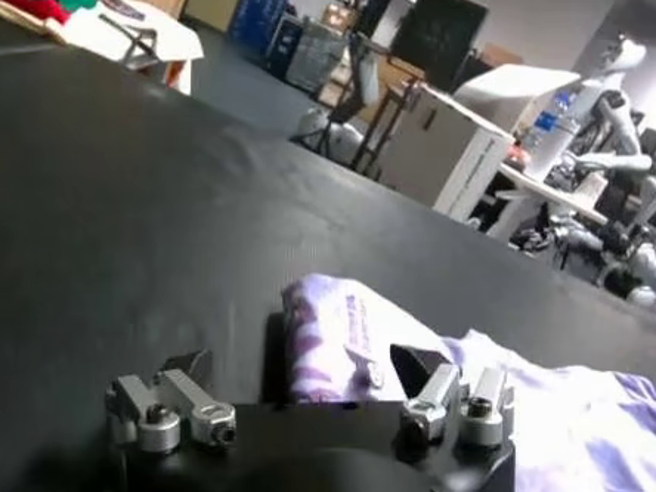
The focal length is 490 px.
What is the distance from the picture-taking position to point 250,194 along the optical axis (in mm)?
424

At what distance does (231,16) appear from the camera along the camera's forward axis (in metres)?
7.03

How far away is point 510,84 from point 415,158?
1.27m

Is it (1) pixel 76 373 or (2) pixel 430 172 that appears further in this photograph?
(2) pixel 430 172

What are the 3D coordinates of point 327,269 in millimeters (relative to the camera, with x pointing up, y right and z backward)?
(-18, -1, -373)

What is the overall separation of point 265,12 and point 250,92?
112.16 inches

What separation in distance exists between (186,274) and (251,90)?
15.807 ft

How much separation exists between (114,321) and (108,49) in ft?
1.83

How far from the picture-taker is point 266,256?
1.131 feet

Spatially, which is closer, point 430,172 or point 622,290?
point 430,172

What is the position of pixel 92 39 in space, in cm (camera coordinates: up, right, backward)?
(28.0, -31.9, -62.6)

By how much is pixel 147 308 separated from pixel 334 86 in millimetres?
6055

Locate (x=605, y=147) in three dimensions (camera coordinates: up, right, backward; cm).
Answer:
(57.6, 160.1, -295.7)

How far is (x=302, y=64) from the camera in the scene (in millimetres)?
6224

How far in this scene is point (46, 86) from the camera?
41.1 centimetres

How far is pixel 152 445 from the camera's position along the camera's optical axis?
0.463 feet

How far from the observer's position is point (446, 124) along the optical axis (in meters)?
1.53

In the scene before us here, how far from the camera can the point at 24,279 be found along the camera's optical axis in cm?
21.5

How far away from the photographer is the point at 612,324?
0.60 m

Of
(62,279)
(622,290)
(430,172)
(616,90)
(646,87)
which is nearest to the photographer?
(62,279)

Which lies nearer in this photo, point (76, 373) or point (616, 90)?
point (76, 373)

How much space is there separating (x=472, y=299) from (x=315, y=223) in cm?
16.0

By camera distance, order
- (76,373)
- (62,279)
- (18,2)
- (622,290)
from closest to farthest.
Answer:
(76,373) < (62,279) < (18,2) < (622,290)
